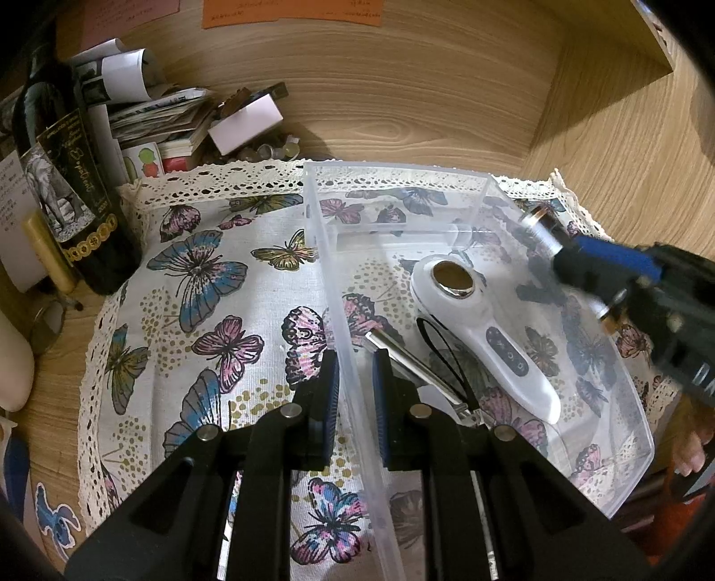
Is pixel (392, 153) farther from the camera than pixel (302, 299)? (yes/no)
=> yes
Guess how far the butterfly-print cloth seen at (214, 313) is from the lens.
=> 17.3 cm
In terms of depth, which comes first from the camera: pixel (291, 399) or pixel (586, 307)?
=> pixel (291, 399)
